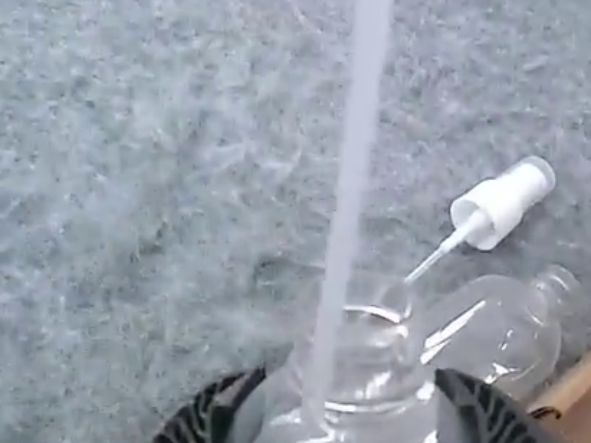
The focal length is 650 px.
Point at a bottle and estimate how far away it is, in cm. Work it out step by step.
Location: (492, 330)
Edge pixels: (446, 296), (559, 341)
Size in the image = sqrt((559 - 446)^2 + (341 - 296)^2) = 122 px
Real size ≈ 4.4 cm
Depth = focal length * real size / size in the image = 650 * 4.4 / 122 = 23.4 cm
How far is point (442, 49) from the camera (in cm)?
30.3
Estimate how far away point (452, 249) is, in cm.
25.8
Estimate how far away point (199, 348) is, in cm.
22.6
